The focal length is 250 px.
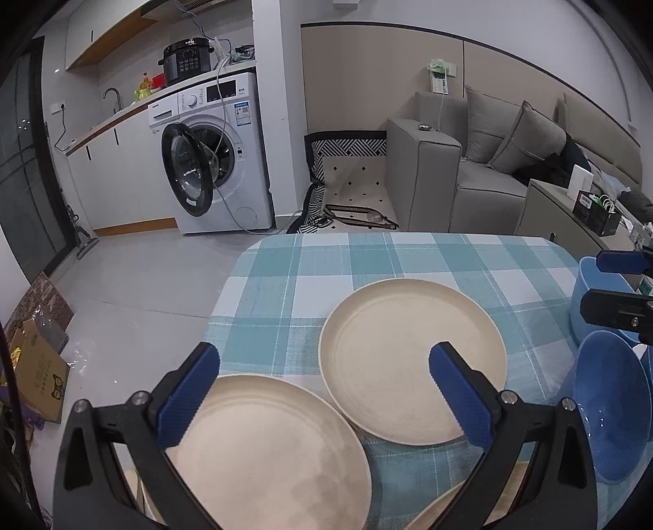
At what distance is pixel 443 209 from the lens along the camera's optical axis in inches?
37.15

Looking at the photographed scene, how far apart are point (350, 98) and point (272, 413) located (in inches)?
65.12

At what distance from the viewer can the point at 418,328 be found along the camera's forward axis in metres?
0.264

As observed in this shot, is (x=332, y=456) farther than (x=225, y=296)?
No

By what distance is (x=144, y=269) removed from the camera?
114.7cm

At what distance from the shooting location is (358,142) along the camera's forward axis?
57.94 inches

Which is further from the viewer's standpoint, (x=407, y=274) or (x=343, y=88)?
(x=343, y=88)

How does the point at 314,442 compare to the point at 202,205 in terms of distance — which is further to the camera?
the point at 202,205

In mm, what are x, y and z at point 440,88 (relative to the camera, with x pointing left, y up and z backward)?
(-711, 1121, -1112)

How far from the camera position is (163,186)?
1261 mm

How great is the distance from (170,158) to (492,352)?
1415 mm

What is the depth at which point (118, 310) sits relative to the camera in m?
0.911

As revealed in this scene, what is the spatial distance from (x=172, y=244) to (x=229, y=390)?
4.701 feet

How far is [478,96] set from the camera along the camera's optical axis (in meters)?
0.945

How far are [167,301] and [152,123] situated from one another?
0.925 m

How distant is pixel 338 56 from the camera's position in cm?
111.5

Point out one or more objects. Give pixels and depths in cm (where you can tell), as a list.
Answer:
- teal checked tablecloth [327,269]: 36.1 cm
- grey sofa [469,163]: 111.9 cm
- washing machine [220,155]: 104.5 cm
- low cabinet [567,212]

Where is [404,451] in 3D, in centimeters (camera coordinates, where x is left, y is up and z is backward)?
(-6.9, -15.7, -16.7)
